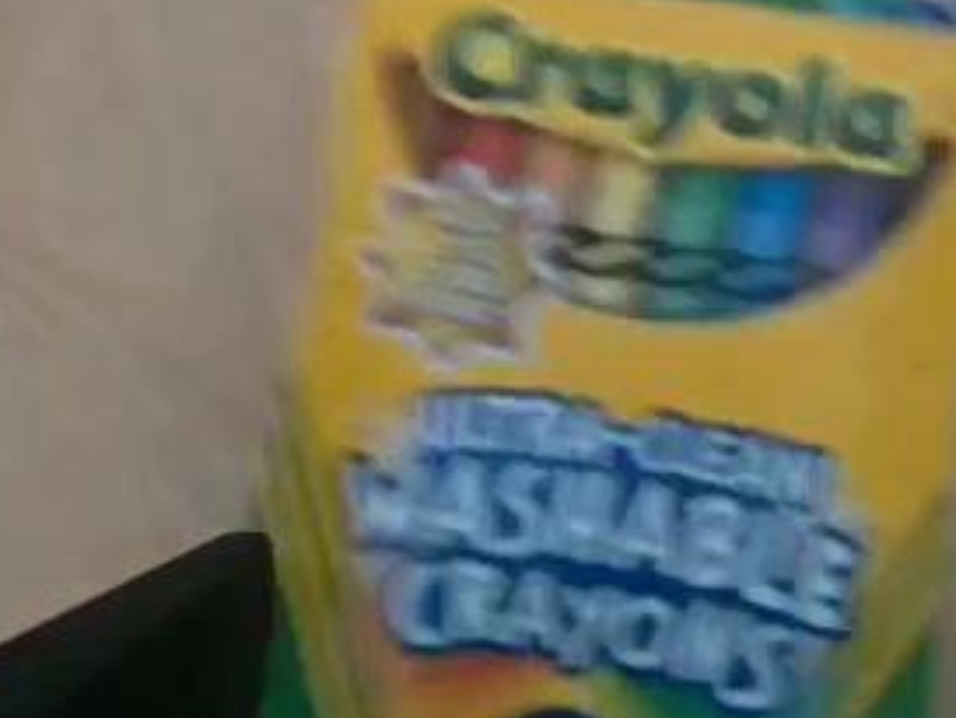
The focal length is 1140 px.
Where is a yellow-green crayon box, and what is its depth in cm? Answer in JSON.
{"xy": [607, 495], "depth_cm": 11.6}
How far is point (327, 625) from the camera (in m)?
0.114
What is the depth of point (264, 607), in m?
0.104
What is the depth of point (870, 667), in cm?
11.2
